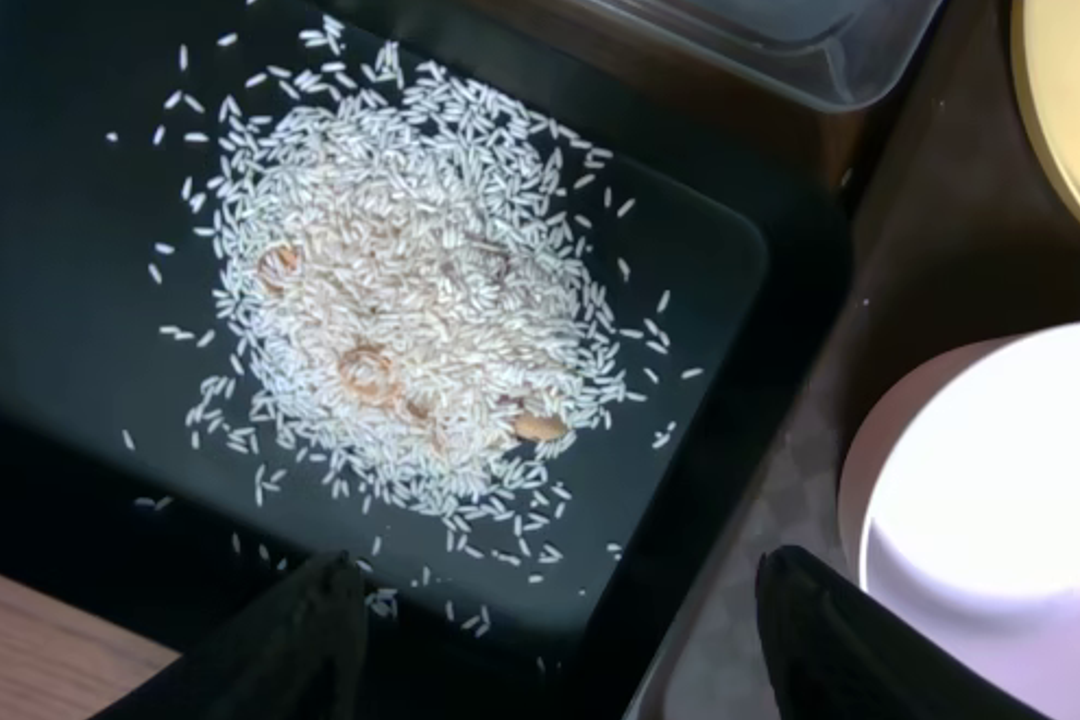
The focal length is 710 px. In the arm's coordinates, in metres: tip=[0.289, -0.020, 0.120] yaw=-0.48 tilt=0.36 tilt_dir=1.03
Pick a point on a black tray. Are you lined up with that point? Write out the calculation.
Black tray: pixel (22, 365)
Where the gripper would land: (543, 406)
Gap right in the image ~ -0.165 m
Gap up in the image ~ 0.011 m
Image right, in the arm's axes = (cos(yaw), sin(yaw)) = (cos(-0.48), sin(-0.48)) = (0.887, -0.462)
Image up, in the arm's axes = (-sin(yaw), cos(yaw)) = (0.462, 0.887)
Move = gap right * image right + gap up * image up = -0.165 * (0.887, -0.462) + 0.011 * (0.462, 0.887) = (-0.141, 0.086) m
Target = tip + move = (0.289, -0.020) + (-0.141, 0.086) = (0.148, 0.066) m
Length of the move = sqrt((-0.141)**2 + 0.086**2) = 0.165 m
Lined up (within 0.02 m)? 0.165 >= 0.02, so no
